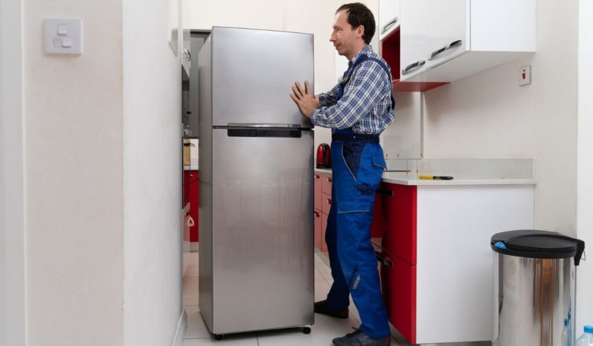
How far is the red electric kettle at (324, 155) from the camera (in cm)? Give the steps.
Endpoints: (323, 143), (323, 168)
Physical size ~ 23.4 cm
Size in pixels = 168 - 143 = 25 px
Focal length ~ 470 px
Distance = focal length * physical size / size in pixels = 470 * 23.4 / 25 = 439.9 cm
